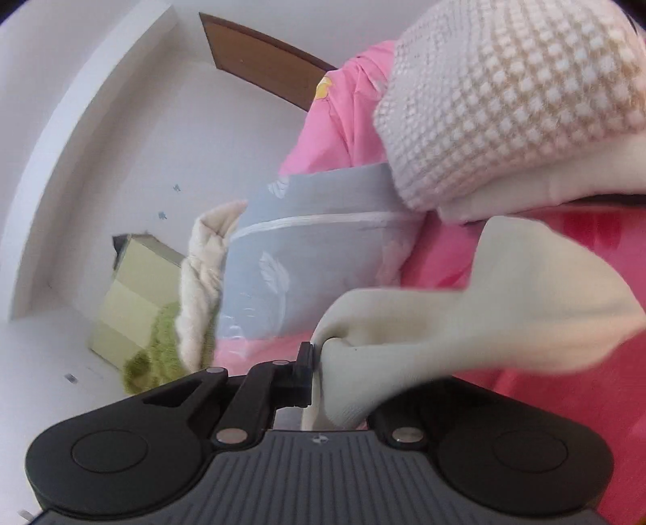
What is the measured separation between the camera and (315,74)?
1.645 metres

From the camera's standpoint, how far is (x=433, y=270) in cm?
39.0

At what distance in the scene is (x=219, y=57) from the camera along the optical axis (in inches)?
76.52

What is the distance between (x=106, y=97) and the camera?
1.521 metres

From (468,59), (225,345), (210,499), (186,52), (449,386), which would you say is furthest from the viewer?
(186,52)

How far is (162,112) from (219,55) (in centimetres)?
72.5

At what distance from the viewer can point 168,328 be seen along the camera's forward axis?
437 mm

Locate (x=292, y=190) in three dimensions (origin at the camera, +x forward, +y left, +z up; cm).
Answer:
(40.4, 4.0, 12.1)

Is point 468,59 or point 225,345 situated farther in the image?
point 225,345

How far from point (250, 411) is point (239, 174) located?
251.7 centimetres

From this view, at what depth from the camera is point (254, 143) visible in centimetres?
231.2

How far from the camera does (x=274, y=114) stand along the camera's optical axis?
7.515 ft

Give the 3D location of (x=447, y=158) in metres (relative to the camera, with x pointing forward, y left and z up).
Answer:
(0.222, -0.106, 0.099)

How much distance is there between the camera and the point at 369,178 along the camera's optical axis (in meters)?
0.401

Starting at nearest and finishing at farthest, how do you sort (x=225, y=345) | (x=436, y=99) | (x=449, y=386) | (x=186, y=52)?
(x=449, y=386) → (x=436, y=99) → (x=225, y=345) → (x=186, y=52)

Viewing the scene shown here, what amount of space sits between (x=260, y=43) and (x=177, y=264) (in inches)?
65.06

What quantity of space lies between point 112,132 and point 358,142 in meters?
2.837

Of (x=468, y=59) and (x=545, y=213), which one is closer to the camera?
(x=468, y=59)

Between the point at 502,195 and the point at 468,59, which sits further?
the point at 502,195

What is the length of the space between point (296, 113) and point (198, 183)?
40.18 inches

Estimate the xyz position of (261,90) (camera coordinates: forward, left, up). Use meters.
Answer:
(2.239, 0.517, 1.637)

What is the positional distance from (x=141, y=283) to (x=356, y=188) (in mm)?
2066

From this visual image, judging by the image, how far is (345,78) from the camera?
42.3 centimetres
